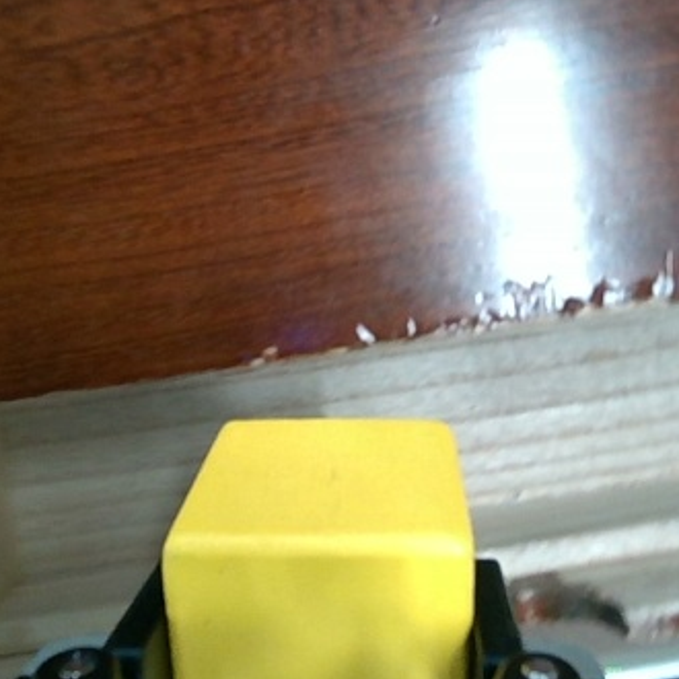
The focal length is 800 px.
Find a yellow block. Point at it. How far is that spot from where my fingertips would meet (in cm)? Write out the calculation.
Where the fingertips would meet: at (335, 601), depth ≈ 16.4 cm
Yellow block: at (322, 540), depth ≈ 13.1 cm
Ahead = object depth - fingertip depth = 13.1 - 16.4 = -3.3 cm
Right of the fingertips ≈ 0.0 cm
Down from the fingertips ≈ -2.2 cm
Total distance = sqrt(ahead^2 + right^2 + down^2) = sqrt((-3.3)^2 + 0.0^2 + (-2.2)^2) = 4.0 cm
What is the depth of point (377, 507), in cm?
14.0
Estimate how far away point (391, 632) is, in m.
0.134
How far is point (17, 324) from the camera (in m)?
0.170
